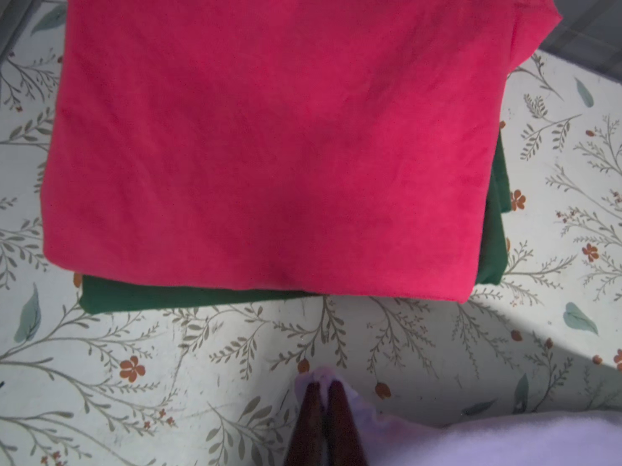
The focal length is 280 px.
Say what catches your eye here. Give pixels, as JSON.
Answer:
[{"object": "lavender t-shirt", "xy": [573, 457]}]

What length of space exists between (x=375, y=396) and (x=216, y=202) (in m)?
0.16

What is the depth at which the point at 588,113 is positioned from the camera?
0.816 ft

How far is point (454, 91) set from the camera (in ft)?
0.49

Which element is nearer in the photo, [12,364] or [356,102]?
[356,102]

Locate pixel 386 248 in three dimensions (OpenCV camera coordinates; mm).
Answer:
(39, 7, 144)

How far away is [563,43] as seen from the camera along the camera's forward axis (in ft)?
0.89

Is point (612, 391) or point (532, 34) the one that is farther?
point (612, 391)

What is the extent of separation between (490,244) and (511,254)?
0.07 meters

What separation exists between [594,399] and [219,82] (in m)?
0.33

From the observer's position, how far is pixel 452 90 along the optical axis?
148 mm

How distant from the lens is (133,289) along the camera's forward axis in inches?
5.91

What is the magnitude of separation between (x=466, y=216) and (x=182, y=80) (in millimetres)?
162

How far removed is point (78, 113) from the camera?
0.423 ft

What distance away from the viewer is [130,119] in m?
0.14

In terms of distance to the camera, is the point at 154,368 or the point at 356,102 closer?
the point at 356,102

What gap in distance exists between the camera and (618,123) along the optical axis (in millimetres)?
250

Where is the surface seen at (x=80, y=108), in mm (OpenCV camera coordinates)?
(-101, -51, 129)
